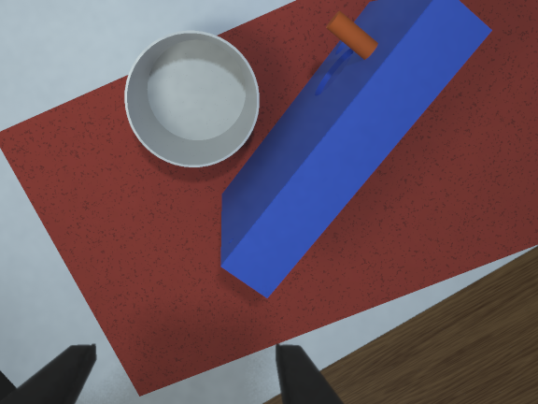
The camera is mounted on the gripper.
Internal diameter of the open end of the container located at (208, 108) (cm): 9.7 centimetres
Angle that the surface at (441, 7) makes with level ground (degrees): 0 degrees
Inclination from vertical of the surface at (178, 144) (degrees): 5 degrees
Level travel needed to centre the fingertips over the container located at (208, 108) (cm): 2.4 centimetres
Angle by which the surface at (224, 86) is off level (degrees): 0 degrees
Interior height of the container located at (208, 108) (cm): 7.4 centimetres
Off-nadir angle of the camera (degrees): 17 degrees
